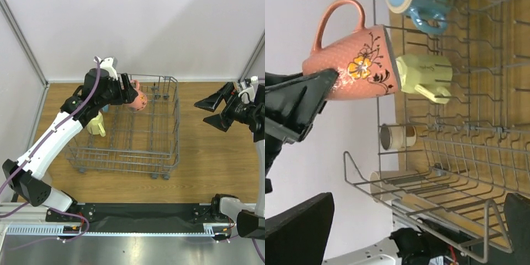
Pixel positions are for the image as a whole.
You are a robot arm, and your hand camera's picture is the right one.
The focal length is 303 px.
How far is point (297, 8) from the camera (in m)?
0.860
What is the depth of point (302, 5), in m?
0.867
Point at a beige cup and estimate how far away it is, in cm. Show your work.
Position in the image: (398, 137)
Edges: (379, 137), (416, 137)
Span in the image = 416 - 379 = 37 px
True span ≈ 10.7 cm
Distance from the camera = focal length * true span / span in the image = 303 * 10.7 / 37 = 87.6 cm
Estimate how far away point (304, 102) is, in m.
0.335
